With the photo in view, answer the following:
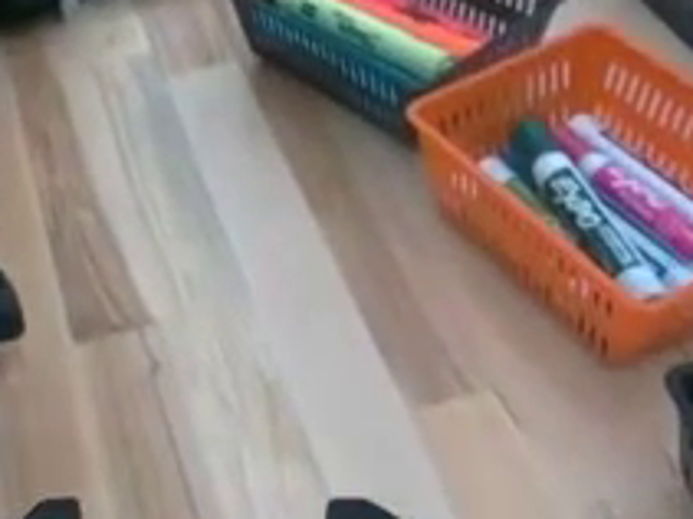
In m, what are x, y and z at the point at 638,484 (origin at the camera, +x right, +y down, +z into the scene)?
(0.110, 0.088, 0.442)

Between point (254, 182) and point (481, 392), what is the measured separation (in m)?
0.171

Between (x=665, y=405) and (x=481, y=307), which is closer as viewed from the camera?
(x=665, y=405)

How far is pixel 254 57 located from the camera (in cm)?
63.5

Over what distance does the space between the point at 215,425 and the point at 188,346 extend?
4.6 cm

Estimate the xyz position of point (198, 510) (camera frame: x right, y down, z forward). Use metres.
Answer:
(-0.060, 0.103, 0.429)

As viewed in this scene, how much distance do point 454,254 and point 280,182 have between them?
0.327 ft

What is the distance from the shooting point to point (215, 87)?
2.044 feet

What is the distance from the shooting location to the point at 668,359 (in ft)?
1.589

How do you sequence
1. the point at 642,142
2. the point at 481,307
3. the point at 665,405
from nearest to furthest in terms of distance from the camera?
the point at 665,405
the point at 481,307
the point at 642,142

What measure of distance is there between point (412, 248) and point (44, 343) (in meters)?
0.181

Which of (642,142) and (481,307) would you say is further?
(642,142)

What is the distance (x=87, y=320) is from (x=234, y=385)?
0.083 metres

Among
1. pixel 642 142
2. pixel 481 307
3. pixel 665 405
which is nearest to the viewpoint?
pixel 665 405

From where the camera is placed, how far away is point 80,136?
596mm

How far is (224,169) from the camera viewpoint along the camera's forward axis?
0.573m

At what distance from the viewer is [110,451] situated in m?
0.449

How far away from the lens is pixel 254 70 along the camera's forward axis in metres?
0.631

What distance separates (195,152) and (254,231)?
2.75 inches

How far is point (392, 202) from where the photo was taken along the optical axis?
1.814 ft

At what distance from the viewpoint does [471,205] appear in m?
0.508

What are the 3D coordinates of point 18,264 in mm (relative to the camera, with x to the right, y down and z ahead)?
(-167, 1, 527)
